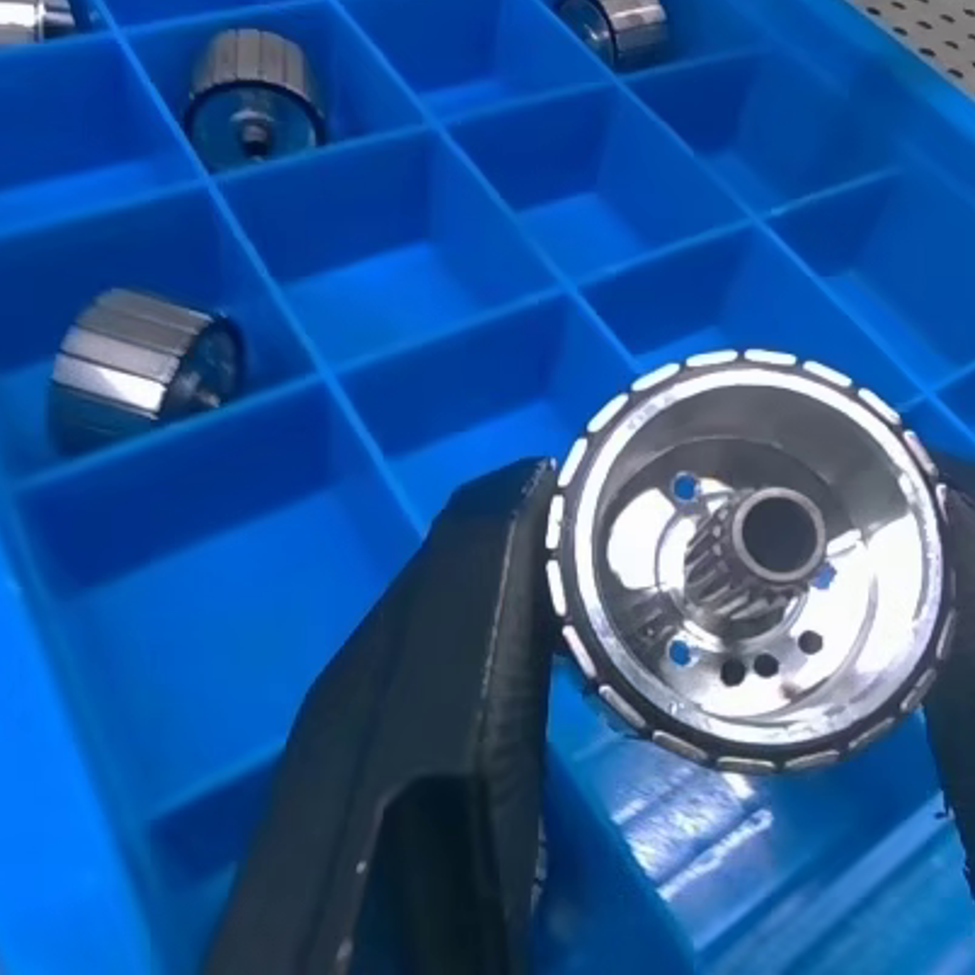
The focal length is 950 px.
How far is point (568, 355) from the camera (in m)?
0.204
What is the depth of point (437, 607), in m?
0.073
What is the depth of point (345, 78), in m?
0.246
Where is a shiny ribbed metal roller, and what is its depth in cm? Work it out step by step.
Pixel: (748, 576)
Opposite edges: (749, 352), (749, 770)
Size in pixels = 770 - 352 = 418 px
True size: about 3.9 cm
Depth = focal length * true size / size in pixels = 950 * 3.9 / 418 = 8.9 cm
